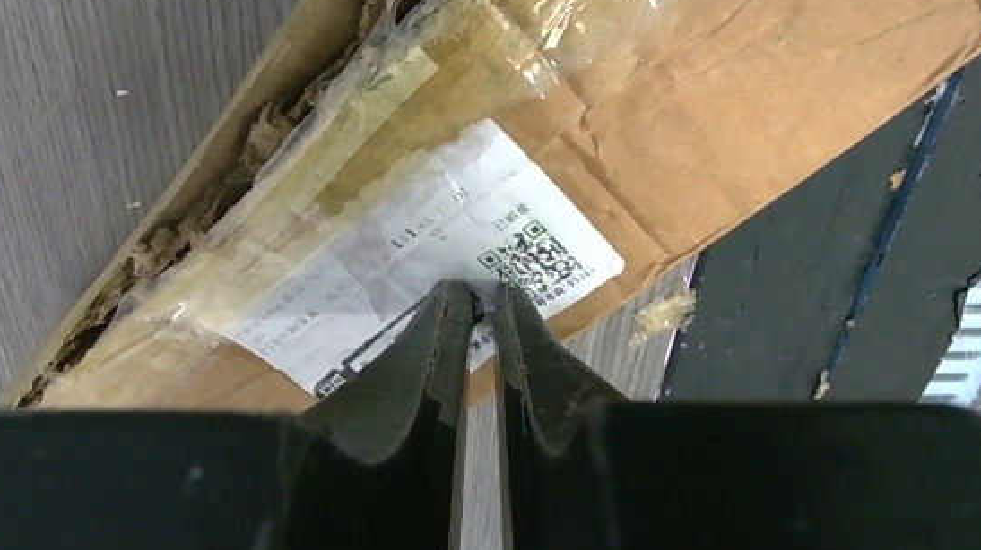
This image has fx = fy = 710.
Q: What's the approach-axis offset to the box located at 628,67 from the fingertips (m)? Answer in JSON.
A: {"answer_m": 0.014}
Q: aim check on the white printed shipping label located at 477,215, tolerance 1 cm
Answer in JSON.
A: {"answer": false}
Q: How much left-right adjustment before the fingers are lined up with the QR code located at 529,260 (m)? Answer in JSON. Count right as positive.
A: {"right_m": 0.010}
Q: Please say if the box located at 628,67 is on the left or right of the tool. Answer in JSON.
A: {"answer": "right"}
